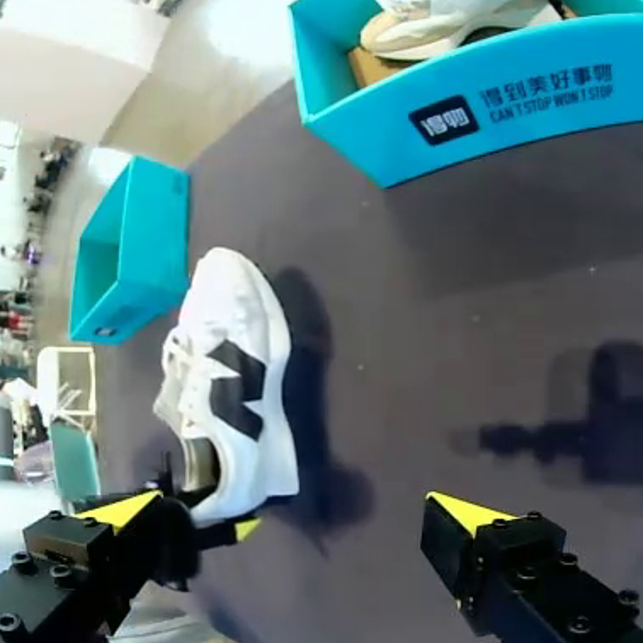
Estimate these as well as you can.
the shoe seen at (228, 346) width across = 5 in
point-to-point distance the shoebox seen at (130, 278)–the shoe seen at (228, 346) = 13 in
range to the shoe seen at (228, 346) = 13 in
